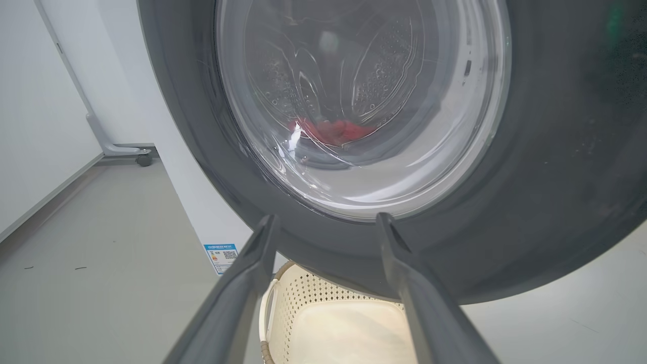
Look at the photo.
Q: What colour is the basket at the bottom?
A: The basket is cream.
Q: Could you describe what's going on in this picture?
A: A gripper with two dark fingers is reaching toward the round glass door of what looks like a front-loading washing machine, with something red visible through the glass. Below the door is a plastic basket with holes in its sides. The floor is plain and light grey, and a white panel with a caster wheel stands at the left.
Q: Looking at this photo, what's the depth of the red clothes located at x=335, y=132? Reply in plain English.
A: The camera is 41 centimetres from the red clothes located at x=335, y=132.
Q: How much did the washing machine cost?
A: The photo doesn't show that.
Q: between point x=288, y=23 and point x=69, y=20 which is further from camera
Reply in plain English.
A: That's point x=69, y=20.
